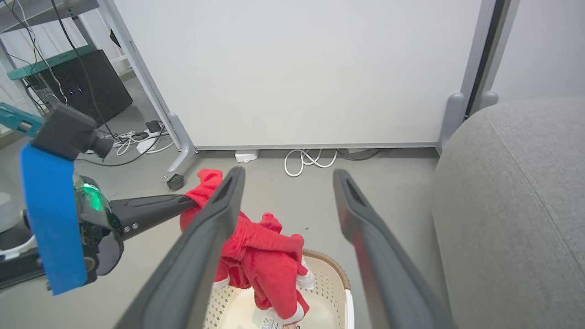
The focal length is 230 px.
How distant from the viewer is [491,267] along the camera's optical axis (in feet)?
0.77

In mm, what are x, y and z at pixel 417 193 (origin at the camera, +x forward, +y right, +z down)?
(653, 375, 90)

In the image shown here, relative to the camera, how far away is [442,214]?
39.4 cm

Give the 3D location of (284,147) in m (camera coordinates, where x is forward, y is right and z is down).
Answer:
(0.849, -0.022, -0.056)

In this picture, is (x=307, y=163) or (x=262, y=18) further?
(x=307, y=163)

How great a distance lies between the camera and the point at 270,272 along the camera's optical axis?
258mm

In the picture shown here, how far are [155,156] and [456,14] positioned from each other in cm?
126.8

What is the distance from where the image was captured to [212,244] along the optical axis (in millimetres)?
72

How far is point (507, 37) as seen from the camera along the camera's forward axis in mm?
480

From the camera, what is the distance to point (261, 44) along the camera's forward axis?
2.049 ft

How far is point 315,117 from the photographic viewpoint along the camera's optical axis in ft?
2.41

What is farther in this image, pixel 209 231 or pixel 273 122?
pixel 273 122

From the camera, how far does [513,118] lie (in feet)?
1.01

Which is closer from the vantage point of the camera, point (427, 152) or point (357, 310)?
point (357, 310)

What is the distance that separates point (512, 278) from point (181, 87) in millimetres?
911

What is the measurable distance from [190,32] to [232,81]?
0.18m

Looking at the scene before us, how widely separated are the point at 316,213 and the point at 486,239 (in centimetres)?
44.4
